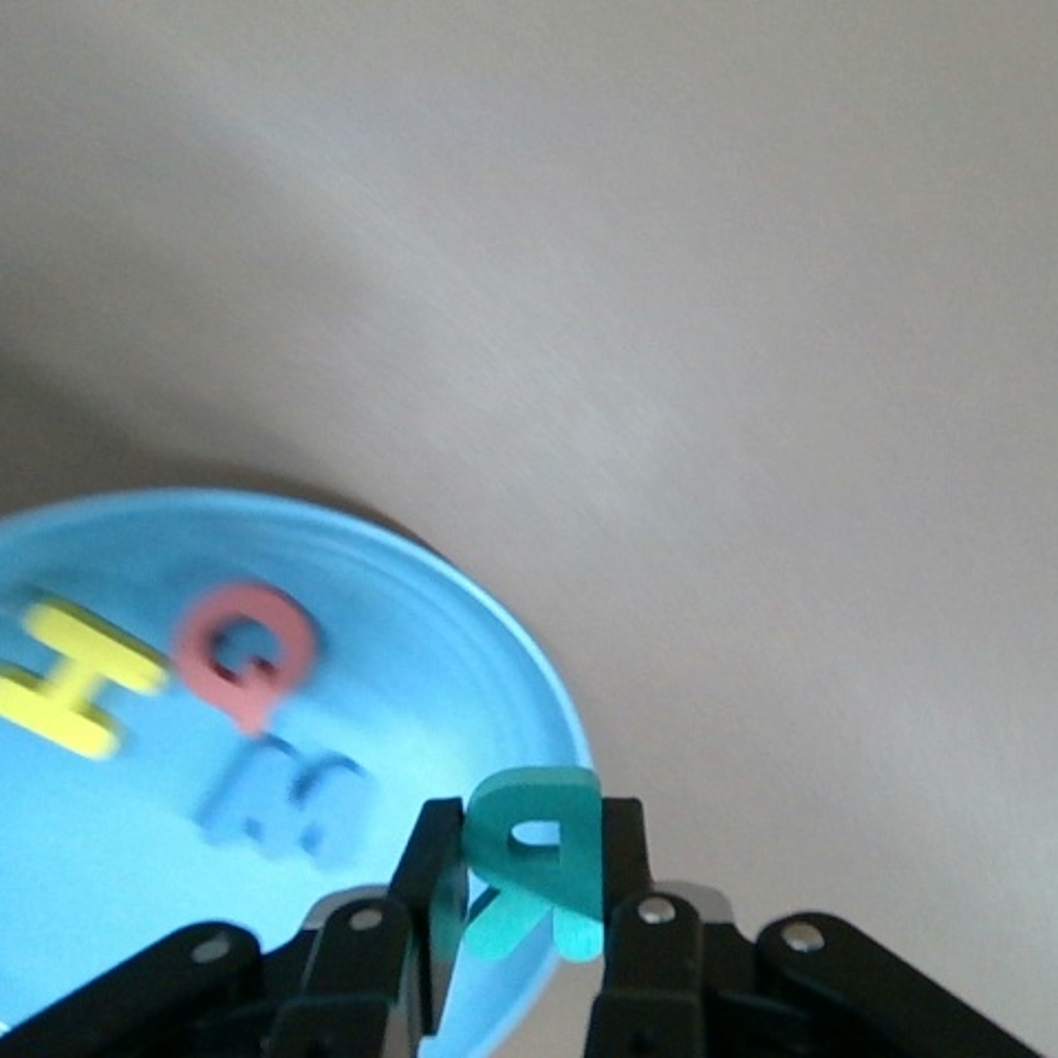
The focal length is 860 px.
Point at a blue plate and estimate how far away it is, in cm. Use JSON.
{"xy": [38, 858], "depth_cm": 21.0}
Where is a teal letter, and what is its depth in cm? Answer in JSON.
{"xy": [536, 880], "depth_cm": 14.3}
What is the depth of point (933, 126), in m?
0.240
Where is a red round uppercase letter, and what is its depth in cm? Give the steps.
Position in the image: (247, 693)
Endpoints: (205, 701), (283, 594)
Span in pixels = √((283 − 205)² + (701 − 594)²) = 132 px
Real span ≈ 3.2 cm
Depth = focal length × real span / span in pixels = 860 × 3.2 / 132 = 20.8 cm
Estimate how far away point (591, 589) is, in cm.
24.4
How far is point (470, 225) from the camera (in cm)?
21.0
